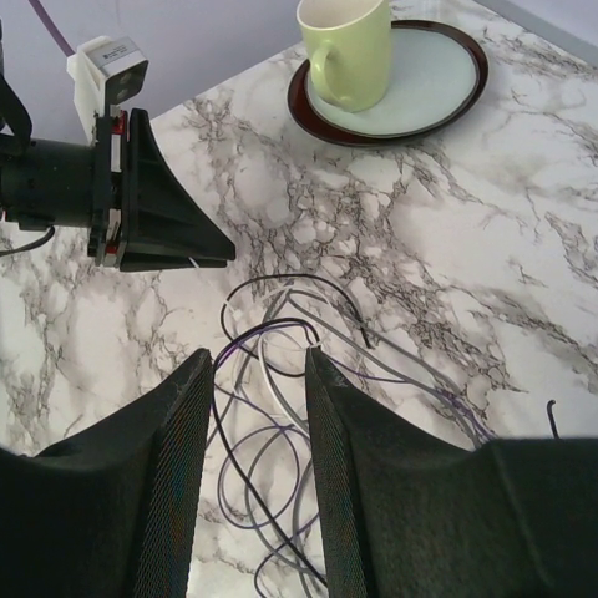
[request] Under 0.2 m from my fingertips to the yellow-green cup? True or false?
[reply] false
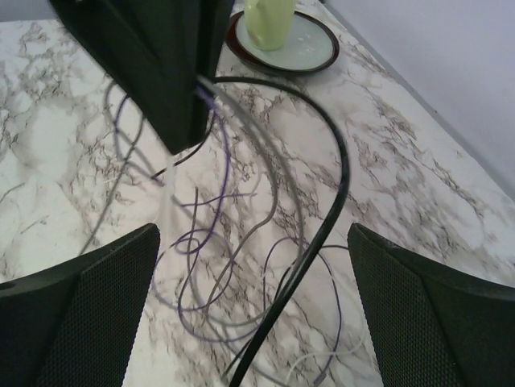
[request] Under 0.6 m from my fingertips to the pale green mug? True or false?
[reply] true
